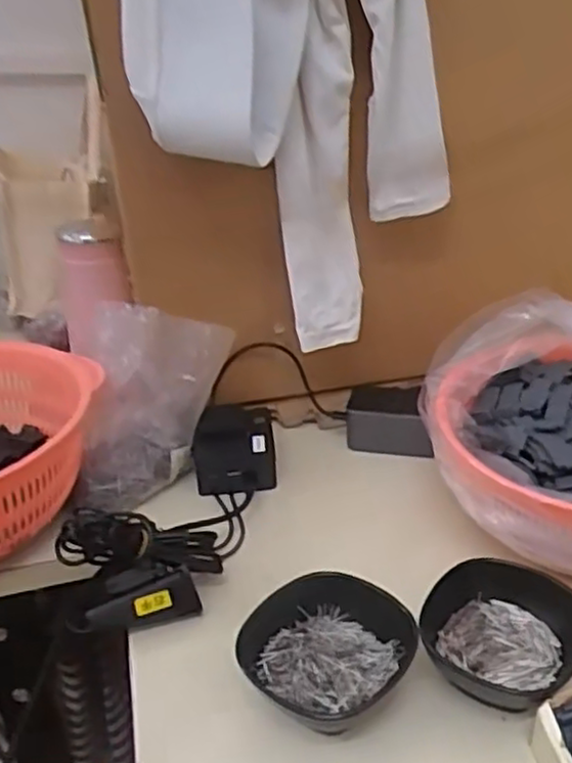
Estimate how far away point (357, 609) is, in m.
0.47
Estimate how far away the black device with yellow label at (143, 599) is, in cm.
52.5
